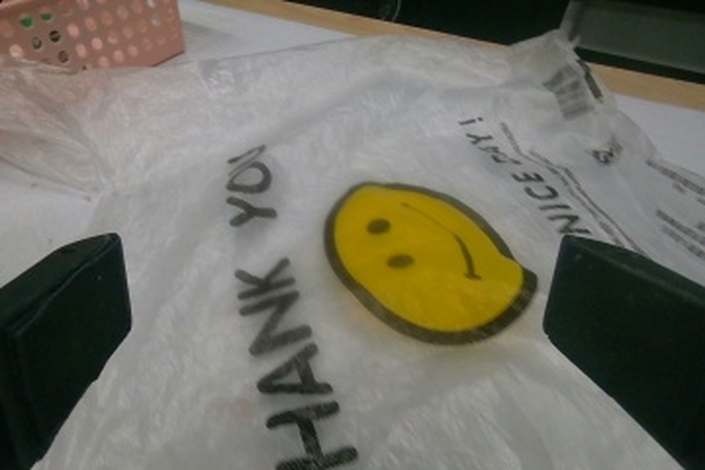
- Give me the width of the yellow smiley, please. In metres, please. Return JSON.
- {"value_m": 0.109}
